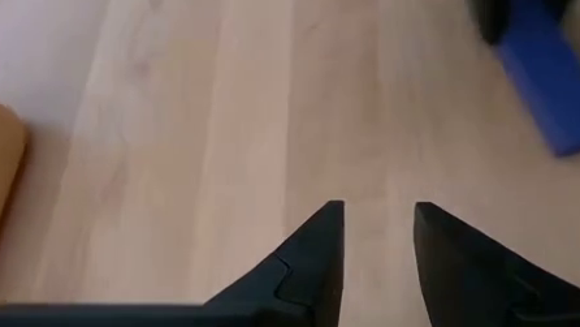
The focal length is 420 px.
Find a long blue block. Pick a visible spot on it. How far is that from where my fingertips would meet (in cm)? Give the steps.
Where the fingertips would meet: at (382, 227), depth ≈ 11.0 cm
Long blue block: at (578, 117), depth ≈ 16.4 cm
Ahead = object depth − fingertip depth = 16.4 − 11.0 = 5.4 cm
Right of the fingertips ≈ 8.2 cm
Down from the fingertips ≈ -3.3 cm
Total distance = √(ahead² + right² + down²) = √(5.4² + 8.2² + (-3.3)²) = 10.4 cm
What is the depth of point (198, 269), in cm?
19.8
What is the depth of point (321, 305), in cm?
6.6
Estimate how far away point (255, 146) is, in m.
0.21
